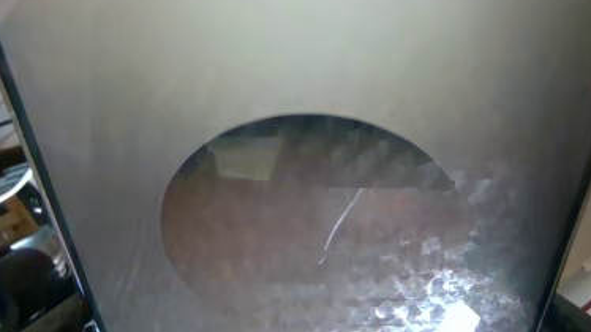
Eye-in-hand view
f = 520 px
<question>Does the point at (157, 65) appear closer to the camera than the point at (174, 293) in this picture?
(A) No
(B) Yes</question>
<answer>(B)</answer>
<question>Compare the point at (103, 45) with the point at (174, 326): which one is closer to the camera?
(A) the point at (174, 326)
(B) the point at (103, 45)</question>
<answer>(B)</answer>
<question>How far into the scene is the point at (92, 190), counting from the camera?
(A) 4.3 centimeters
(B) 7.7 centimeters</question>
<answer>(B)</answer>
<question>the depth at the point at (413, 70)?
(A) 3.2 centimeters
(B) 4.5 centimeters
(C) 6.3 centimeters</question>
<answer>(C)</answer>
